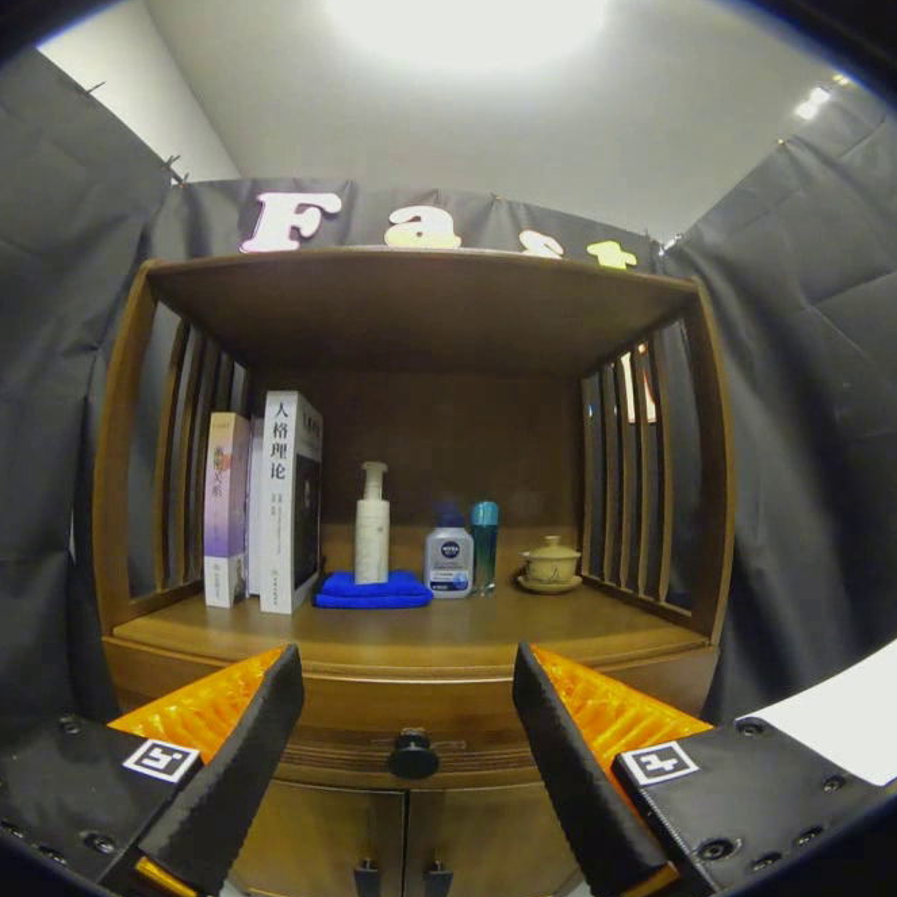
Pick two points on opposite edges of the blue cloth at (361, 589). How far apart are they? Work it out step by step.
Real size: about 12.3 cm
Opposite edges: (319, 589), (428, 589)
Apparent size = 428 - 319 = 109 px
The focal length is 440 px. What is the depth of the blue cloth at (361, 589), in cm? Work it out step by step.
Depth = focal length * real size / apparent size = 440 * 12.3 / 109 = 49.7 cm
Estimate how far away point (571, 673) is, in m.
0.121
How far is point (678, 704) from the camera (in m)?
0.291
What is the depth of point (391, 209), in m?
1.288
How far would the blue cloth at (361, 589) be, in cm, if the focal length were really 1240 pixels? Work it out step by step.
Depth = focal length * real size / apparent size = 1240 * 12.3 / 109 = 139.9 cm
